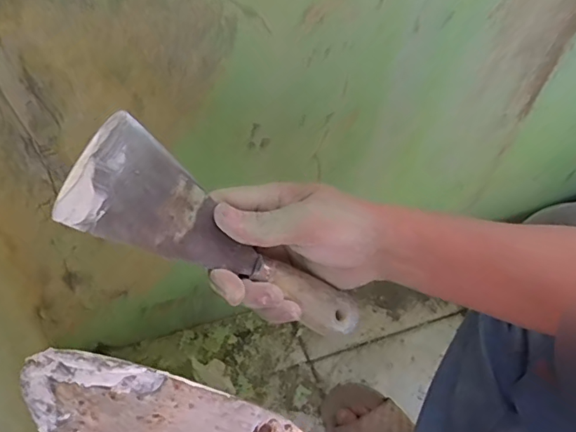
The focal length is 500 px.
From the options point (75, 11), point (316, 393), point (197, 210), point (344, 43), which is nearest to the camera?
point (197, 210)

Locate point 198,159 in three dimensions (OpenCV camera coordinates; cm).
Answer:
(-9.1, -5.7, 50.9)

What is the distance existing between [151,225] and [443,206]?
0.585 metres

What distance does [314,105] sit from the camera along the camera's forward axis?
0.527 meters

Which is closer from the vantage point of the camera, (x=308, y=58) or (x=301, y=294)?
(x=301, y=294)

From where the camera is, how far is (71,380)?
0.247 meters

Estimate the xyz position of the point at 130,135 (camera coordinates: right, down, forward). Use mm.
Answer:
(-84, -43, 269)

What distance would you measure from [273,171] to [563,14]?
361 mm

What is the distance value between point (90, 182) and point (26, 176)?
0.818 feet

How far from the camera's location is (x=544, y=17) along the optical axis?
55.8 cm

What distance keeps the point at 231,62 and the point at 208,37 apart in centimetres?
3.3

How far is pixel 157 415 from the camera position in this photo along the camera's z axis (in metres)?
0.252

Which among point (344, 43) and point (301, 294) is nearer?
point (301, 294)

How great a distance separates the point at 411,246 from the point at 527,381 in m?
0.257

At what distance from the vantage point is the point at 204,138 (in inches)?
19.65

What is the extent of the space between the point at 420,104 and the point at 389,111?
4.2 cm

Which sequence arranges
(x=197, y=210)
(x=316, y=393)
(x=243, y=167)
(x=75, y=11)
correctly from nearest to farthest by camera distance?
(x=197, y=210) → (x=75, y=11) → (x=243, y=167) → (x=316, y=393)

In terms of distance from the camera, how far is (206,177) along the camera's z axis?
526 mm

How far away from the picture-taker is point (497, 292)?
0.350m

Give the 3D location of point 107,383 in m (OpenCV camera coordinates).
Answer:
(-0.091, 0.084, 0.250)

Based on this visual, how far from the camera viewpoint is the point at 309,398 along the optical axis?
0.724 m

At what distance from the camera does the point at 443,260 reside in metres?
0.338

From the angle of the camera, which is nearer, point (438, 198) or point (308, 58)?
point (308, 58)
